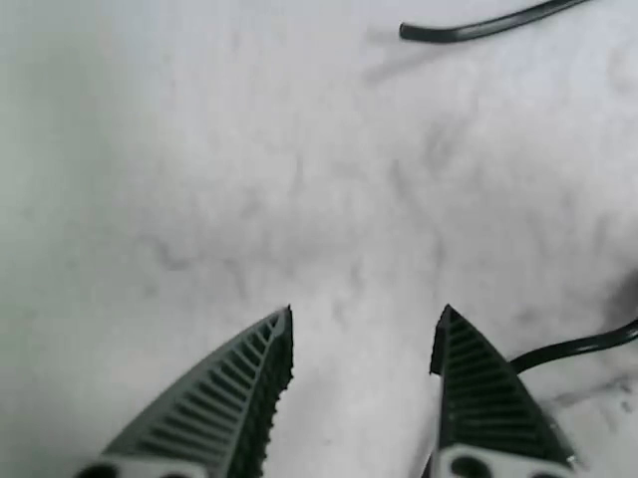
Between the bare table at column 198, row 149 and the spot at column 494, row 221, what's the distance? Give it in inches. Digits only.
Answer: 4.1
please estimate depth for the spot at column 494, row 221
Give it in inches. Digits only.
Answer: 5.9
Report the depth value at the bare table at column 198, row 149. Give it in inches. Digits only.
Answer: 6.3
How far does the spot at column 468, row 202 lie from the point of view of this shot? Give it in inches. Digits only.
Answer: 5.9
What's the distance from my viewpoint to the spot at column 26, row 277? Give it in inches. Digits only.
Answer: 6.7
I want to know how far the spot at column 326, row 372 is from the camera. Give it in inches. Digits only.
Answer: 6.3
